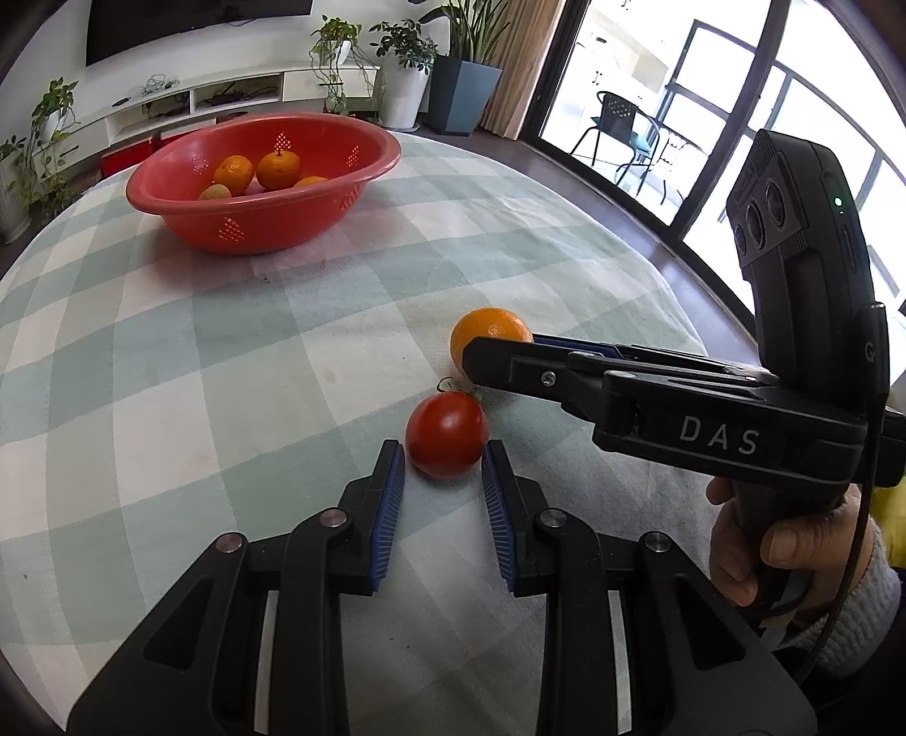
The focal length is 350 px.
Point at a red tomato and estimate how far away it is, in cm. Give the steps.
Position in the image: (448, 428)
Edge pixels: (447, 392), (447, 478)
Apparent size = 478 - 392 = 86 px
Physical size ≈ 3.2 cm
Distance from the camera = focal length * physical size / apparent size = 350 * 3.2 / 86 = 13.0 cm
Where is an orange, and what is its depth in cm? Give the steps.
Position in the image: (492, 320)
Edge pixels: (450, 349), (520, 318)
Apparent size = sqrt((520 - 450)^2 + (349 - 318)^2) = 77 px
Physical size ≈ 3.4 cm
Distance from the camera = focal length * physical size / apparent size = 350 * 3.4 / 77 = 15.5 cm
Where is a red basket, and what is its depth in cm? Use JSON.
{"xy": [350, 152], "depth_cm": 24.4}
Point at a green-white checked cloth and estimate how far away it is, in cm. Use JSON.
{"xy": [184, 397], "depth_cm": 12.7}
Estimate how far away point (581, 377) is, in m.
0.098
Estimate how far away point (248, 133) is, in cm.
22.5
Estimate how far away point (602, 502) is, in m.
0.143
